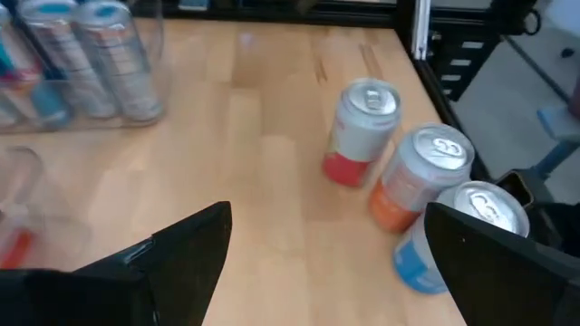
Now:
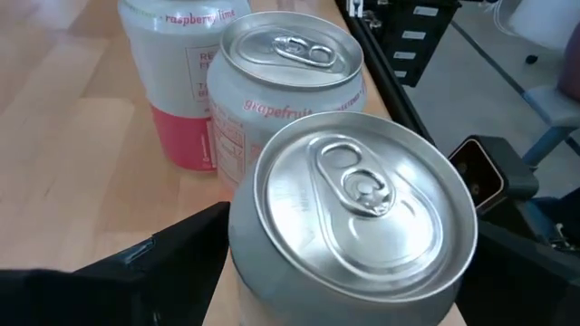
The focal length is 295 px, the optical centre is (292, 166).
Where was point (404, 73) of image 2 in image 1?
[450, 91]
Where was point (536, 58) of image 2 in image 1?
[571, 52]
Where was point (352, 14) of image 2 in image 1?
[417, 57]
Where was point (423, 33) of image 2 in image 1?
[469, 61]
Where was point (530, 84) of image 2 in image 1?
[564, 79]
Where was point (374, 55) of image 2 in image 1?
[439, 96]
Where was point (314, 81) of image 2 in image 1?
[454, 166]
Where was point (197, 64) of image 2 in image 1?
[378, 140]
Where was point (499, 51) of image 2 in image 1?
[533, 44]
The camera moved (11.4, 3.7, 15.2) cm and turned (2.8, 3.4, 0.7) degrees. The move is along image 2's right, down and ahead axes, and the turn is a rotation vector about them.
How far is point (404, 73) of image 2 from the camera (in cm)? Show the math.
Match in image 1: (450, 91)
Lens distortion: small
Without the rotation = (450, 91) rotated by (-2.8, -3.4, -0.7) degrees = (426, 106)
Parallax in y = 106 − 73 = 33 px
Pixels from centre = 106 − 166 = -60 px
Depth = (focal length × move down − pixels from centre × move ahead) ÷ parallax = (295 × 3.7 − (-60) × 15.2) ÷ 33 = (1091.5 − (-912)) ÷ 33 = 2003.5 ÷ 33 = 60.7 cm
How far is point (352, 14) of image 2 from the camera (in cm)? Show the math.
Match in image 1: (417, 57)
Lens distortion: small
Without the rotation = (417, 57) rotated by (-2.8, -3.4, -0.7) degrees = (394, 74)
Parallax in y = 74 − 14 = 60 px
Pixels from centre = 74 − 166 = -92 px
Depth = (focal length × move down − pixels from centre × move ahead) ÷ parallax = (295 × 3.7 − (-92) × 15.2) ÷ 60 = (1091.5 − (-1398.4)) ÷ 60 = 2489.9 ÷ 60 = 41.5 cm
